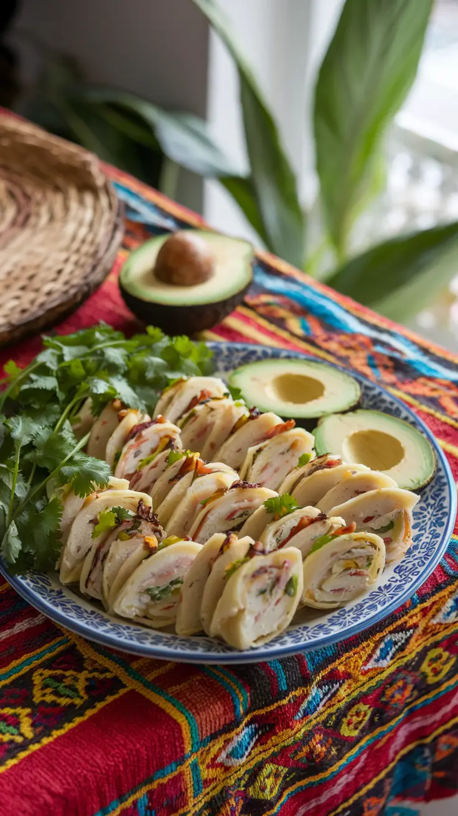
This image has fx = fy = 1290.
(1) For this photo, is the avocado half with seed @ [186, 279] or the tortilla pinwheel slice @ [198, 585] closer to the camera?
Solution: Of the avocado half with seed @ [186, 279] and the tortilla pinwheel slice @ [198, 585], the one in front from the camera's view is the tortilla pinwheel slice.
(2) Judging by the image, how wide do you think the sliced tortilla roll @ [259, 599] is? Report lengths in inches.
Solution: The width of the sliced tortilla roll @ [259, 599] is 1.6 inches.
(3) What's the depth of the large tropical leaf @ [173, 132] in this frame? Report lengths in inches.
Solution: The large tropical leaf @ [173, 132] lies at roughly 52.3 inches from the camera.
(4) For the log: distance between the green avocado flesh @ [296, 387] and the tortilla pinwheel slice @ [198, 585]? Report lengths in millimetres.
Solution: The vector from the green avocado flesh @ [296, 387] to the tortilla pinwheel slice @ [198, 585] has a length of 221 millimetres.
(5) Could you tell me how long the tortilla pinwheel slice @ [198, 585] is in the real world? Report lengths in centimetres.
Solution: End to end, the tortilla pinwheel slice @ [198, 585] spans about 5.6 centimetres.
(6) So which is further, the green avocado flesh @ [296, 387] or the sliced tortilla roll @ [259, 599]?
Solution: Given the green avocado flesh @ [296, 387] and the sliced tortilla roll @ [259, 599], the farther one from the lens is the green avocado flesh.
